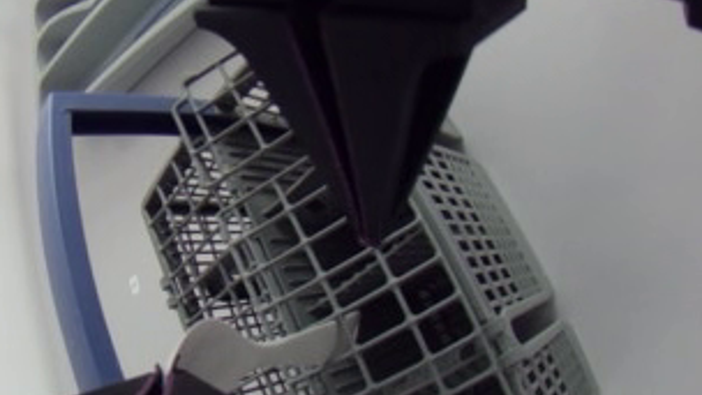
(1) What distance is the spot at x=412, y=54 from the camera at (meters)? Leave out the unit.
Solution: 0.103
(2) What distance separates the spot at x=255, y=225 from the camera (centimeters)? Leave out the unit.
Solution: 22.4
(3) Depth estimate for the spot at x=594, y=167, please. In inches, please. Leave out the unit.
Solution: 10.2
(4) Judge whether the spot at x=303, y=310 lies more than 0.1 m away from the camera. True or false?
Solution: true
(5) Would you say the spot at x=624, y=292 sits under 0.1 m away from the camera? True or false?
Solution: false
